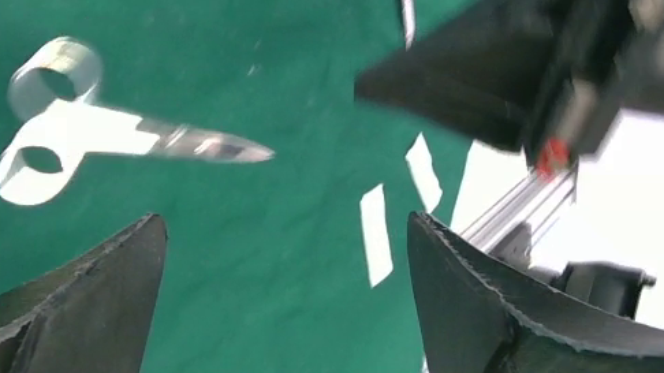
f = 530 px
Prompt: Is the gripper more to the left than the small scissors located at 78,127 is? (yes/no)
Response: no

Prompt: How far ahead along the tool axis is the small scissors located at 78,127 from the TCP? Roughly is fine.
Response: 6 cm

